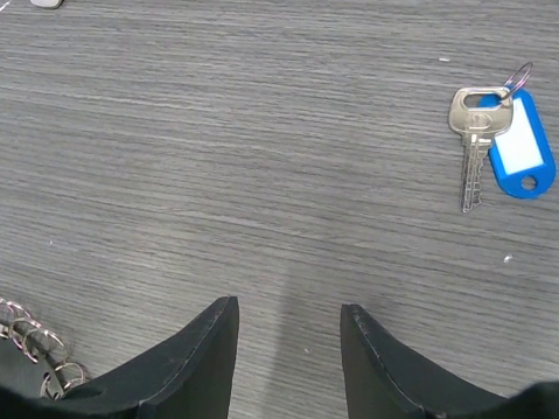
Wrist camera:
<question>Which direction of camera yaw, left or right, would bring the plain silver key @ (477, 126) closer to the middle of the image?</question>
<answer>right</answer>
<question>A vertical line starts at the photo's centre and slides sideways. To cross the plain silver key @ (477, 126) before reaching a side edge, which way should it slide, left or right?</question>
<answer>right</answer>
